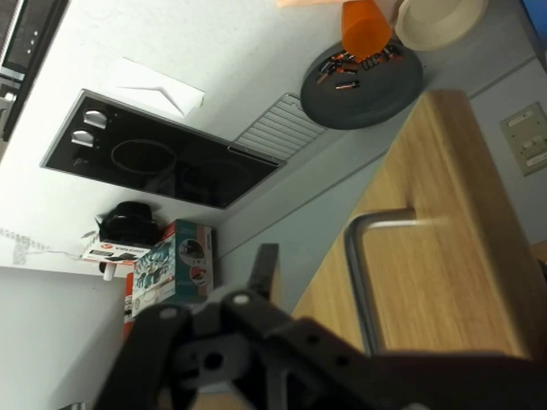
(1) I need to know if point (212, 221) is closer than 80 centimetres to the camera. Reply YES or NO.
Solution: NO
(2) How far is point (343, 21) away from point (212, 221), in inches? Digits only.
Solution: 32.5
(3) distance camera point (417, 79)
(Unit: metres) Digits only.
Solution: 0.845
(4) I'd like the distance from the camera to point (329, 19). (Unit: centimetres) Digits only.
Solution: 72.4
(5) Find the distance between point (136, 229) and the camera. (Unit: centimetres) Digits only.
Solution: 126.9
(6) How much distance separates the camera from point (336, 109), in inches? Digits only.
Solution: 35.2
